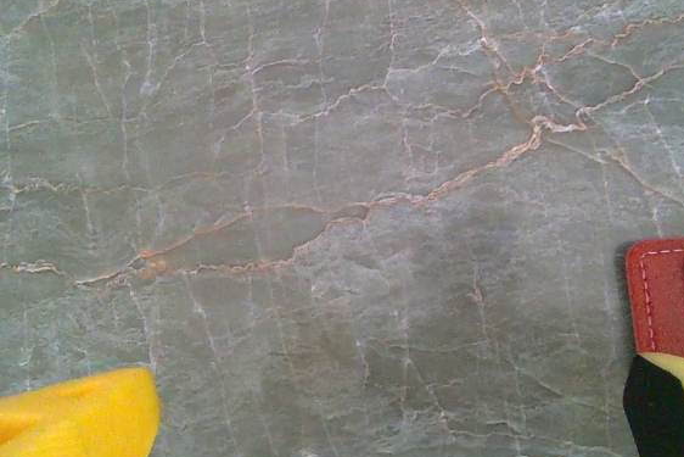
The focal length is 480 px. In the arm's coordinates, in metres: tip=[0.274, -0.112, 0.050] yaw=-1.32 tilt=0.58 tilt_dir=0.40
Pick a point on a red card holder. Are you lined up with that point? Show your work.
Red card holder: pixel (661, 305)
Going straight down, the gripper lands at: (407, 344)
Error right in the image ≈ 0.067 m
Error up in the image ≈ 0.011 m
Image right, in the arm's axes = (cos(yaw), sin(yaw)) = (cos(-1.32), sin(-1.32)) = (0.248, -0.969)
Image up, in the arm's axes = (-sin(yaw), cos(yaw)) = (0.969, 0.248)
Move = error right * image right + error up * image up = 0.067 * (0.248, -0.969) + 0.011 * (0.969, 0.248) = (0.027, -0.062) m
Goal = tip + move = (0.274, -0.112) + (0.027, -0.062) = (0.301, -0.174) m
Length of the move = sqrt(0.027^2 + (-0.062)^2) = 0.068 m
Lined up (within 0.02 m)? 0.068 >= 0.02, so no
